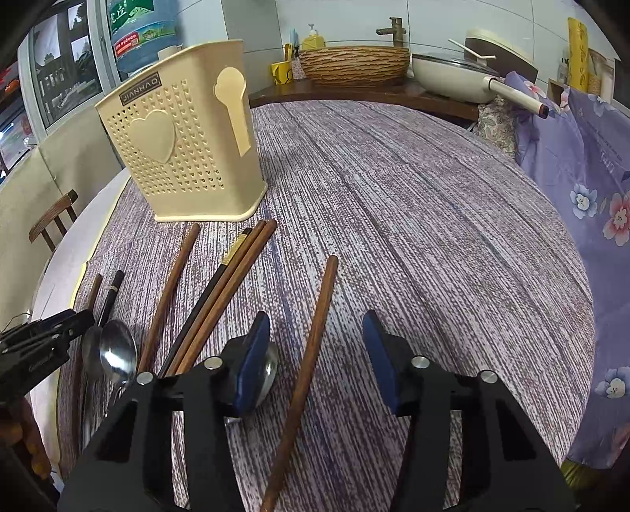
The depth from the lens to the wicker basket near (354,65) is 52.9cm.
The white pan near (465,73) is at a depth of 39.5cm.
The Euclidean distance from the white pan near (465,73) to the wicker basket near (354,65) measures 31.0cm.
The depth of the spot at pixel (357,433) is 9.3cm.
